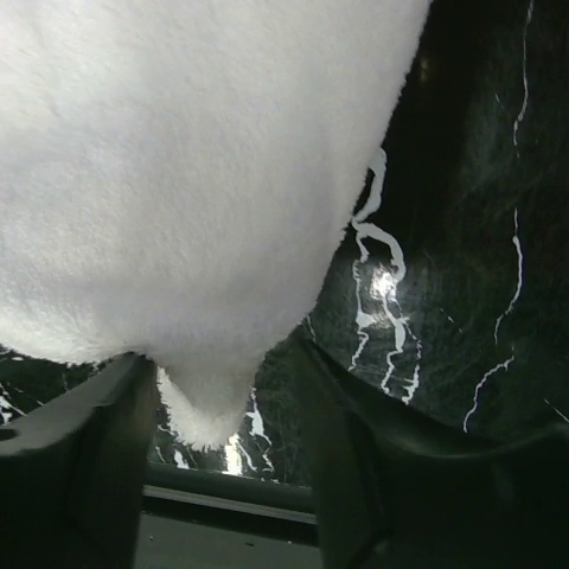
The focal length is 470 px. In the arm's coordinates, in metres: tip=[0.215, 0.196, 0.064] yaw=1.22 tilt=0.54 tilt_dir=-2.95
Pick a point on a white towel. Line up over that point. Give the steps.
White towel: pixel (90, 180)
Going straight down, the gripper lands at: (225, 350)
Gap right in the image ≈ -0.045 m
Gap up in the image ≈ 0.051 m
Image right, in the arm's axes = (cos(yaw), sin(yaw)) = (cos(1.22), sin(1.22)) = (0.344, 0.939)
Image up, in the arm's axes = (-sin(yaw), cos(yaw)) = (-0.939, 0.344)
Move = gap right * image right + gap up * image up = -0.045 * (0.344, 0.939) + 0.051 * (-0.939, 0.344) = (-0.063, -0.025) m
New position = tip + move = (0.215, 0.196) + (-0.063, -0.025) = (0.152, 0.171) m
Length of the move = sqrt((-0.063)^2 + (-0.025)^2) = 0.068 m
Lined up before the move (within 0.02 m)? 0.068 >= 0.02, so no
